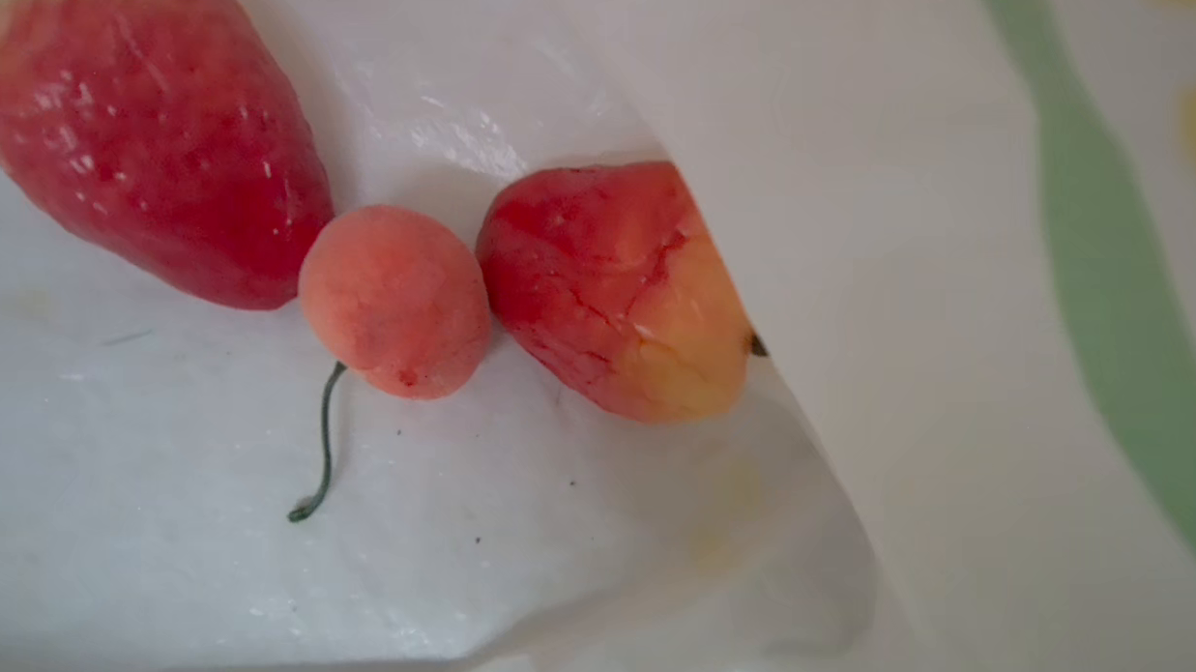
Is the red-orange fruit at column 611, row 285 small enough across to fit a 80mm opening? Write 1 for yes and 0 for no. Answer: 1
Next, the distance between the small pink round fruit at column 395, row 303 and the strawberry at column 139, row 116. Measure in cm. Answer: Just about 6.1cm.
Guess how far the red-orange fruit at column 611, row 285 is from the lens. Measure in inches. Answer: Roughly 5.6in.
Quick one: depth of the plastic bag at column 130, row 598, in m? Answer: I'd say 0.142m.
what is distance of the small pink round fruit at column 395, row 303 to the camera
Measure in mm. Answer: It's roughly 130mm from the lens.
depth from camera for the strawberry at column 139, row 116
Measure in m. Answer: 0.129m from the camera.
